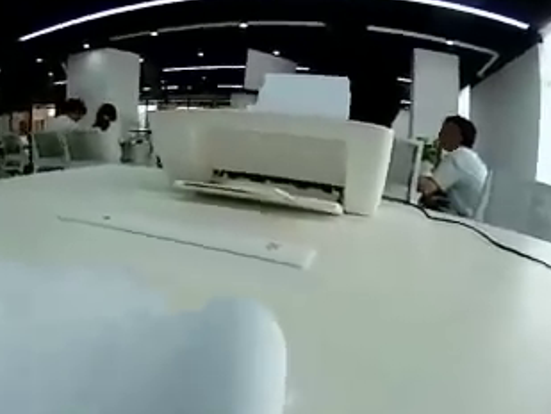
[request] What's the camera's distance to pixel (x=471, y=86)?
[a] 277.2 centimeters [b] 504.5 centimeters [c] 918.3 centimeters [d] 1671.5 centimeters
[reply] b
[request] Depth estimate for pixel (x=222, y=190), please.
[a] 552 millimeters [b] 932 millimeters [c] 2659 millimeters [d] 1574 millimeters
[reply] a
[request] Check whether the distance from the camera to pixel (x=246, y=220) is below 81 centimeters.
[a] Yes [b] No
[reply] a
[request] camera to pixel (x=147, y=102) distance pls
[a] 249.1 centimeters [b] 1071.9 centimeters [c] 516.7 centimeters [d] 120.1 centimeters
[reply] c
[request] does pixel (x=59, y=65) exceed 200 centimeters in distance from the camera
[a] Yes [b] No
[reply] a
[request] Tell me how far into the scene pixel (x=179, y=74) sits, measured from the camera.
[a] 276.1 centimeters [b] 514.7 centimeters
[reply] b
